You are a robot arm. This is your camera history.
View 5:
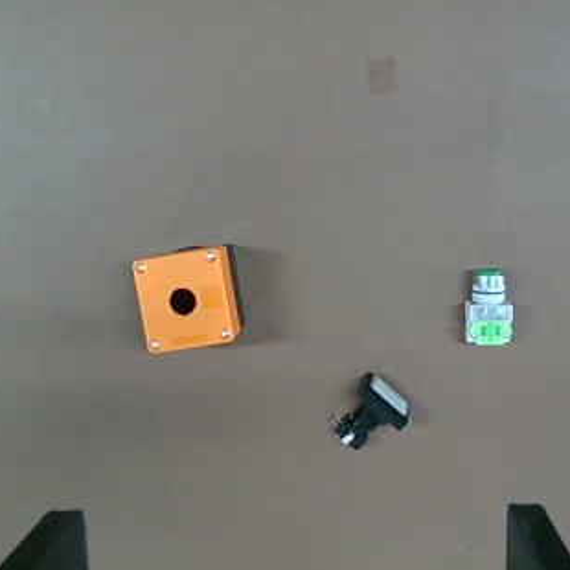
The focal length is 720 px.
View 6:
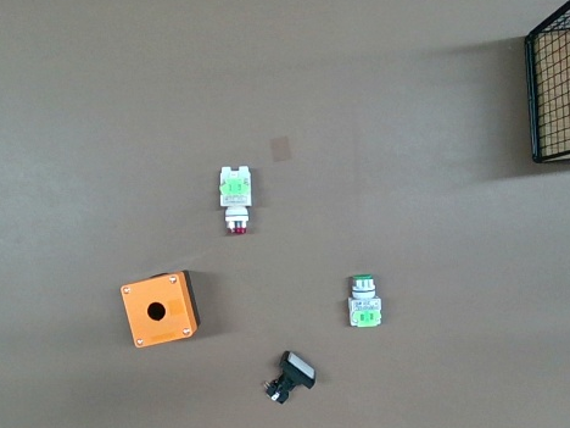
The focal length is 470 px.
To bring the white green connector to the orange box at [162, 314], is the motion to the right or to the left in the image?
left
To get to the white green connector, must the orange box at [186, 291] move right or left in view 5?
right
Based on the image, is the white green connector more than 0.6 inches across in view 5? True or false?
True.
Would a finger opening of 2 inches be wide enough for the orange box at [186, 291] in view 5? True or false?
False.
